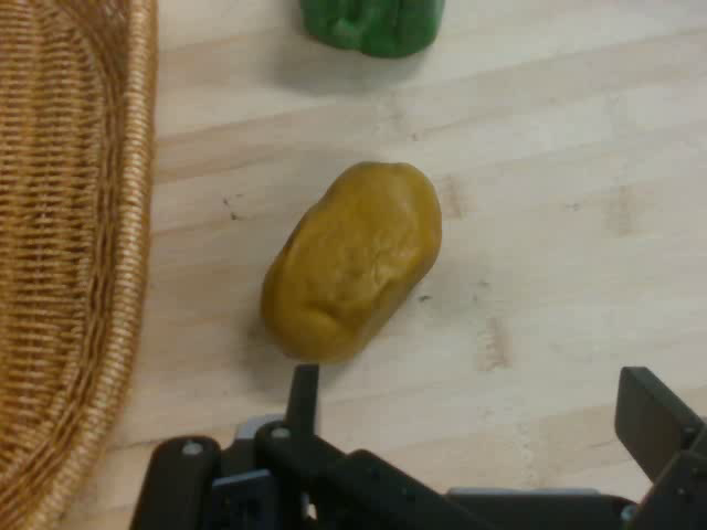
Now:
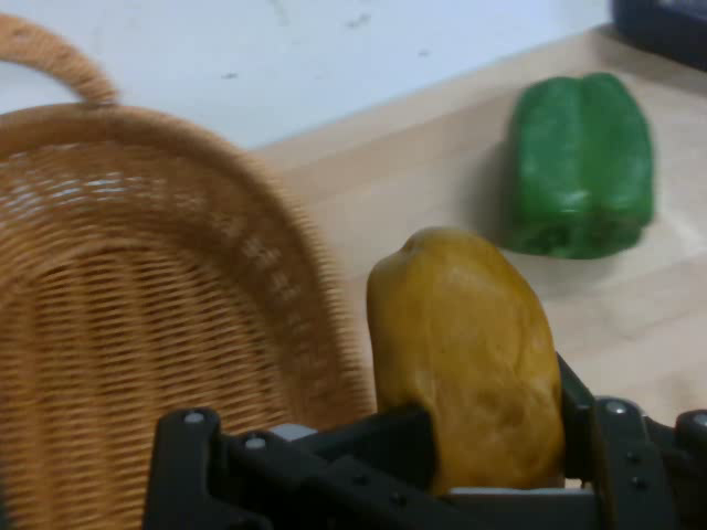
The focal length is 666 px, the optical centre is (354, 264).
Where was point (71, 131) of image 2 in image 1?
out of view
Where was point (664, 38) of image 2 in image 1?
out of view
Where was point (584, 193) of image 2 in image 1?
out of view
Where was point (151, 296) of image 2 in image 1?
out of view
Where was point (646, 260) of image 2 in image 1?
[450, 67]
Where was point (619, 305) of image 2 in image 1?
[413, 106]
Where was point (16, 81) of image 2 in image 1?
out of view
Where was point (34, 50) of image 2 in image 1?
out of view
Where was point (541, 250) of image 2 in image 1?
[337, 29]
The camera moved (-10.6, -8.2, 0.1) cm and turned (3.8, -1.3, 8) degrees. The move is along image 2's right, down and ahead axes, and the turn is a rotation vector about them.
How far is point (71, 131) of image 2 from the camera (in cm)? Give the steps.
In image 1: out of view, so can't triangulate
Estimated depth ≈ 33.3 cm
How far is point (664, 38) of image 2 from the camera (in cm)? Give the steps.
In image 1: out of view, so can't triangulate
Estimated depth ≈ 37.0 cm
